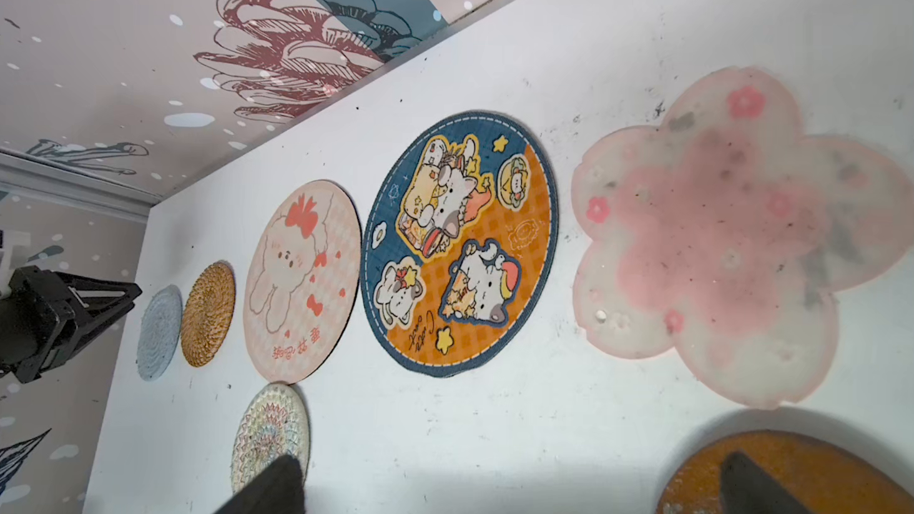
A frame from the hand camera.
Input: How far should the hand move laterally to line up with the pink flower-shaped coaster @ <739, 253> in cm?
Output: right 10.9
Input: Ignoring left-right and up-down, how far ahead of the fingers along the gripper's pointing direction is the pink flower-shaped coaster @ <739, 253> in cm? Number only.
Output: 11.6
